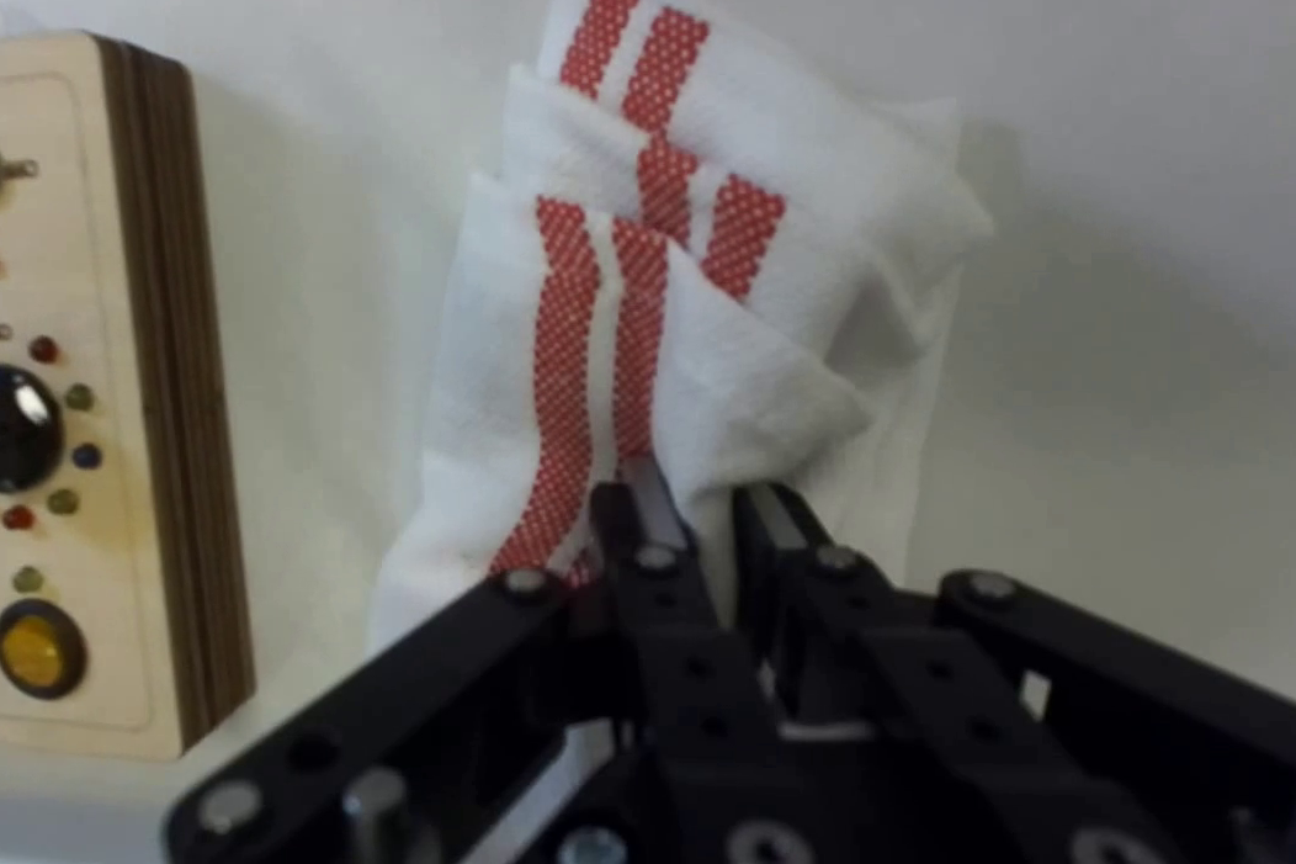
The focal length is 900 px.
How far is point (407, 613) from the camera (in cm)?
17.1
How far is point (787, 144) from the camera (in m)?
0.142
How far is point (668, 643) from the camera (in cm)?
10.2
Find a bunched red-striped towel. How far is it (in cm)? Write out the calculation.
Pixel: (582, 334)
Edge pixels: (449, 283), (823, 454)
Size in pixels = √((823 - 449)² + (454 - 283)²) = 411 px
Physical size ≈ 7.1 cm
Distance from the camera = focal length × physical size / size in pixels = 900 × 7.1 / 411 = 15.5 cm
